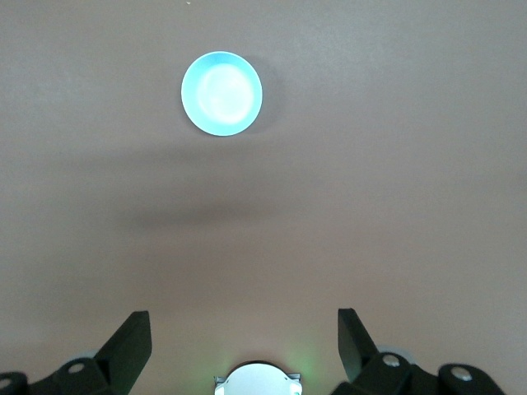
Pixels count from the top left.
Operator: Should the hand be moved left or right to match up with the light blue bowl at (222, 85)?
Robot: left
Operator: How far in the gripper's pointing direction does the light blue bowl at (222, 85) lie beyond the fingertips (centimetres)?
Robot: 35.6 centimetres
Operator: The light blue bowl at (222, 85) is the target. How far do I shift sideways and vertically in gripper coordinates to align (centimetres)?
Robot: 5.2 centimetres to the left, then 19.6 centimetres up
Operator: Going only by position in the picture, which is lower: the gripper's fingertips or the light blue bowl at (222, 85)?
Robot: the gripper's fingertips
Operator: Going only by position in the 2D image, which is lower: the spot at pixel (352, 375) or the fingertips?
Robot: the spot at pixel (352, 375)
